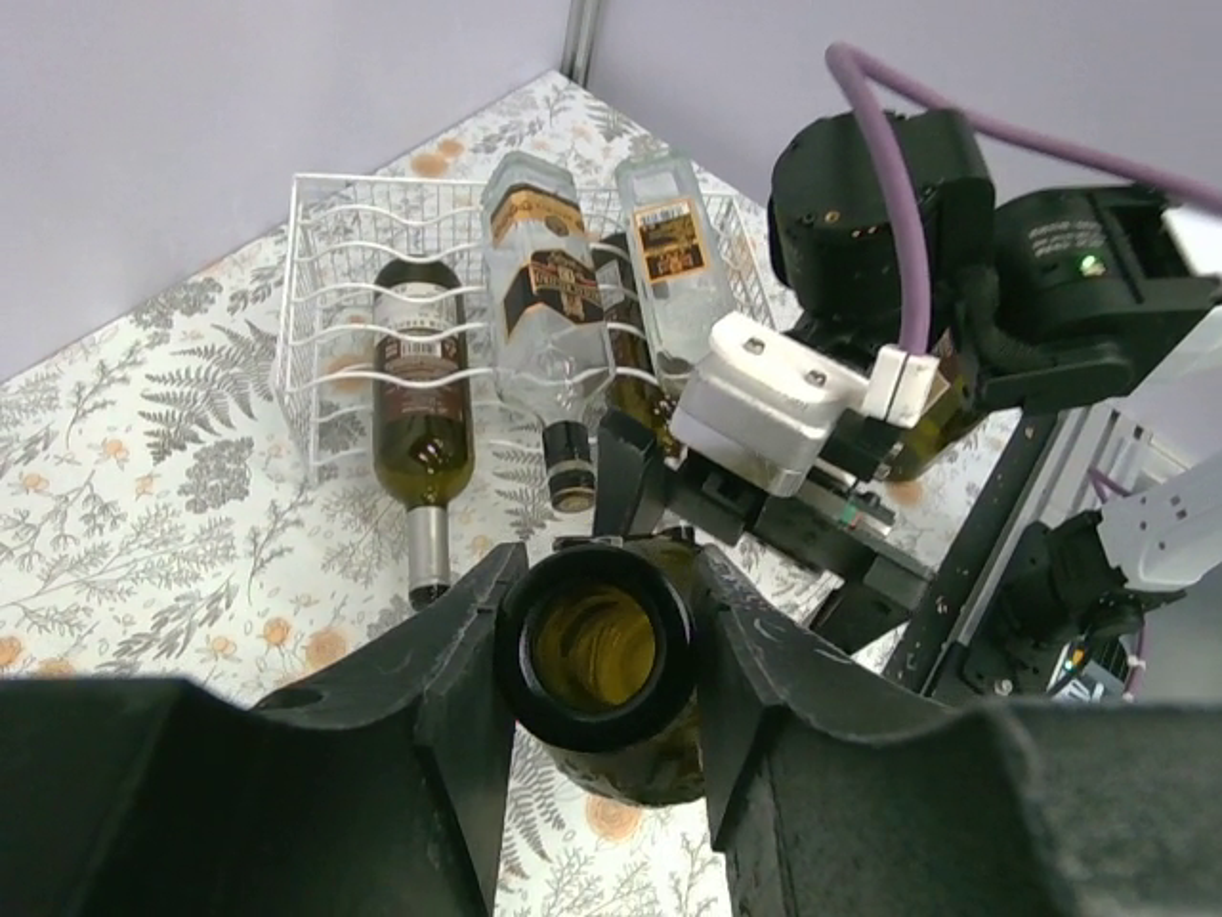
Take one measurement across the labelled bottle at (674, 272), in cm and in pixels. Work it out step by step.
Actual size ≈ 6.1 cm
Endpoints: (640, 280), (722, 262)
Size in pixels = √((722 − 640)² + (280 − 262)²) = 84 px
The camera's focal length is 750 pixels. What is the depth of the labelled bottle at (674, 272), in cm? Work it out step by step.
Depth = focal length × actual size ÷ size in pixels = 750 × 6.1 ÷ 84 = 54.5 cm
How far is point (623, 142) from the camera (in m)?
0.904
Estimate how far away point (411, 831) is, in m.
0.065
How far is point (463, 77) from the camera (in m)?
0.821
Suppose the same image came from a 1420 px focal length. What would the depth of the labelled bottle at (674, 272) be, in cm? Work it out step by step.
Depth = focal length × actual size ÷ size in pixels = 1420 × 6.1 ÷ 84 = 103.1 cm
